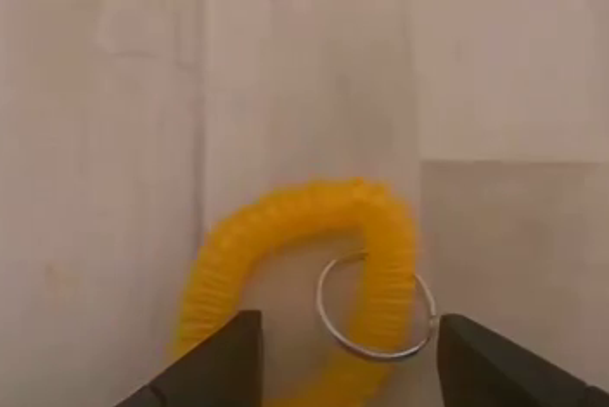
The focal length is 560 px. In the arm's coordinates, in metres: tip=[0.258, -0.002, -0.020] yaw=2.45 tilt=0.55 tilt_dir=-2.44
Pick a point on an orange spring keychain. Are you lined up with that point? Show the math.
Orange spring keychain: at (294, 324)
Going straight down, the gripper lands at: (356, 338)
Offset right in the image: about -0.013 m
Offset up in the image: about 0.003 m
Image right, in the arm's axes = (cos(yaw), sin(yaw)) = (cos(2.45), sin(2.45)) = (-0.770, 0.638)
Image up, in the arm's axes = (-sin(yaw), cos(yaw)) = (-0.638, -0.770)
Move = offset right * image right + offset up * image up = -0.013 * (-0.770, 0.638) + 0.003 * (-0.638, -0.770) = (0.008, -0.011) m
Goal = tip + move = (0.258, -0.002) + (0.008, -0.011) = (0.266, -0.013) m
Length of the move = sqrt(0.008^2 + (-0.011)^2) = 0.014 m
Lined up (within 0.02 m)? 0.014 < 0.02, so yes
